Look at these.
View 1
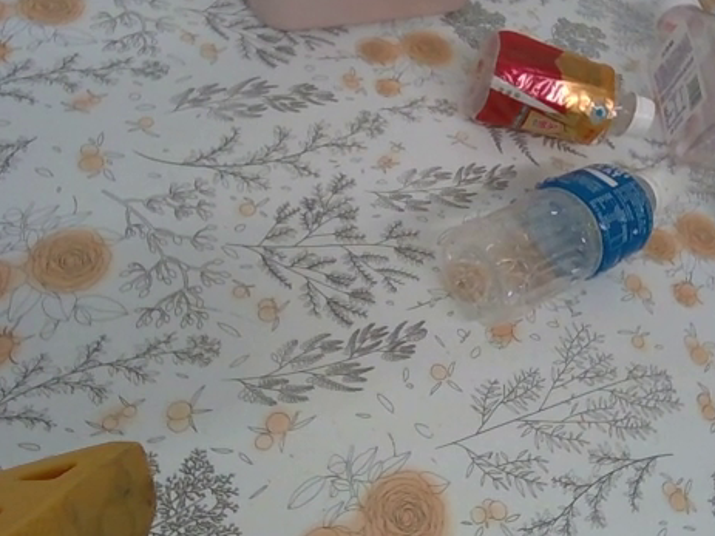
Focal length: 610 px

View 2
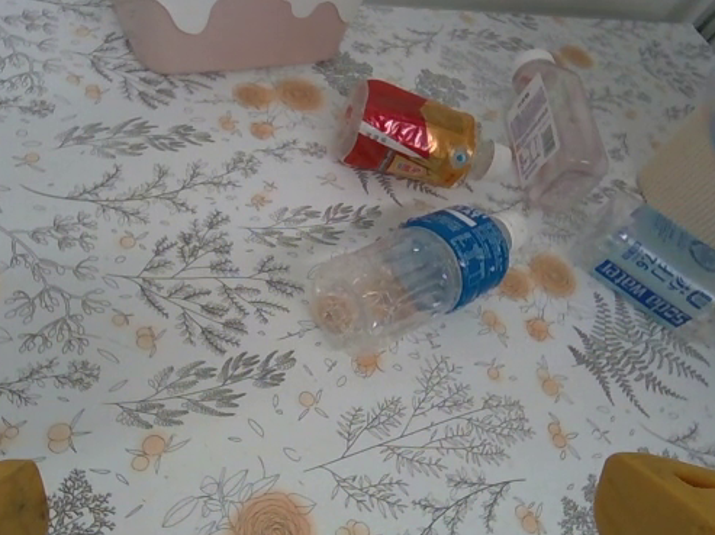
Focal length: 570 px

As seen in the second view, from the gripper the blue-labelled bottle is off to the right.
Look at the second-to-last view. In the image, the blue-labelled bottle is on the right.
